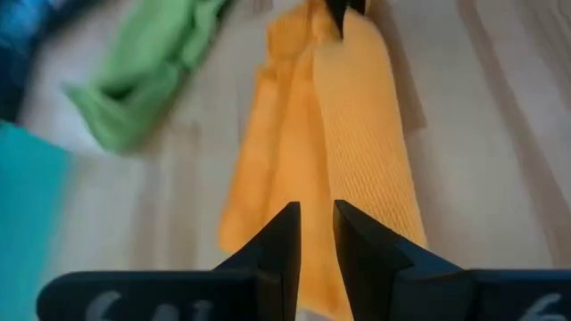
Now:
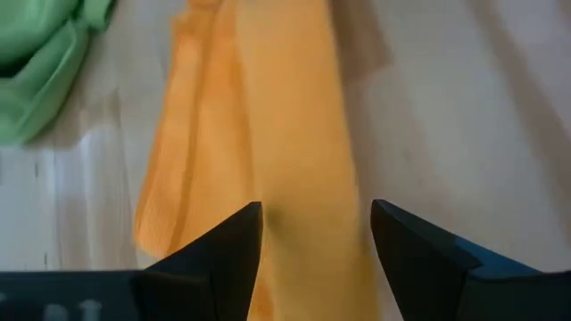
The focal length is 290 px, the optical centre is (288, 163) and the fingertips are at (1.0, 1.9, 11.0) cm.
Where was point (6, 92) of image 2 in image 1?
[114, 111]
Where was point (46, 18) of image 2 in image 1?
[154, 57]
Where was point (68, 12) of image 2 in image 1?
[169, 54]
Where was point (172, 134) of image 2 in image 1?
[253, 158]
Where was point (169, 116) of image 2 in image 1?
[251, 143]
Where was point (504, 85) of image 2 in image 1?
[516, 157]
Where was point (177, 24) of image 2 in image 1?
[261, 69]
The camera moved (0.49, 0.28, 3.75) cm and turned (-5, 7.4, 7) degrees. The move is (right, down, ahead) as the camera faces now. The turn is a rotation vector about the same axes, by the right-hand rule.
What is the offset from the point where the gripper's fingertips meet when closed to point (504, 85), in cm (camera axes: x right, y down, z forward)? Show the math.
Match in image 1: (516, 157)
Lens distortion: small
Without the rotation = (516, 157) rotated by (5, -7.4, -7) degrees = (459, 110)
Shift in x = 459 - 504 = -45 px
Pixels from centre = 459 - 288 = 171 px
Depth = (focal length * move right - pixels from centre * move ahead) / shift = (290 * 0.49 - 171 * 3.75) / (-45) = (142.1 - 641.25) / (-45) = -499.15 / (-45) = 11.1 cm
Right of the camera = (x - centre x) * depth / focal length = (504 - 288) * 11.1 / 290 = 8.3 cm
Down from the camera = (y - centre y) * depth / focal length = (85 - 163) * 11.1 / 290 = -3.0 cm
From the fingertips = (right, down, depth) - fingertips = (8.3, -3.0, 11.1) - (1.0, 1.9, 11.0) = (7.3, -4.9, 0.1) cm
Would closing now pinch that exact spot? no
